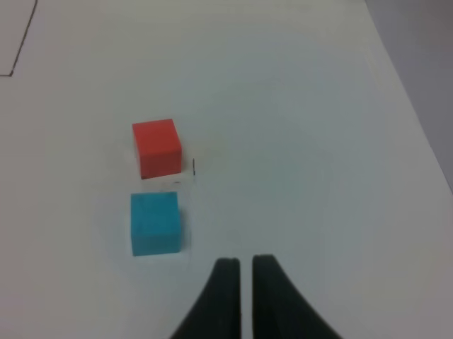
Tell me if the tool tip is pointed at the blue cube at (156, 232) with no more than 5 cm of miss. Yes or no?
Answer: no
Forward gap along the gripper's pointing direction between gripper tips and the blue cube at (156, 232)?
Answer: Approx. 21.0 cm.
